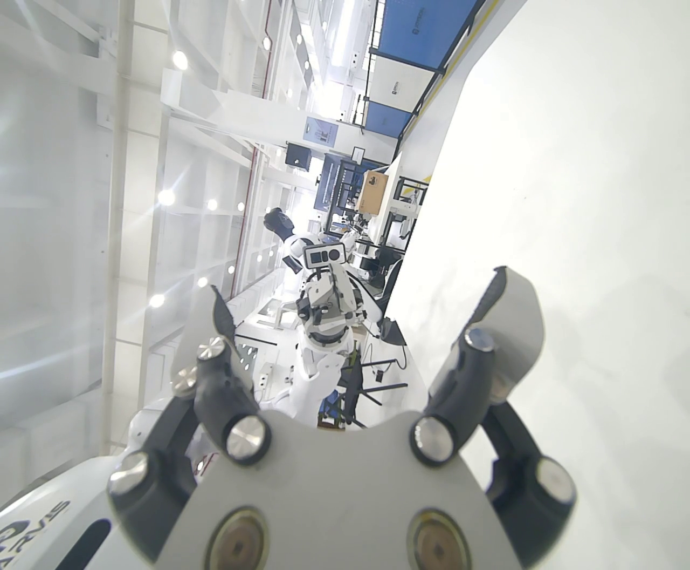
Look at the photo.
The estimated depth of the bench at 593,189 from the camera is 18.5 cm.
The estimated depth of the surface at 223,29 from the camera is 364.6 cm.
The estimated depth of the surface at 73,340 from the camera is 283.3 cm.
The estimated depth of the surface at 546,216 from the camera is 22.4 cm.
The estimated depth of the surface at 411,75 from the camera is 309.0 cm.
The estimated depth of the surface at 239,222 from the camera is 535.8 cm.
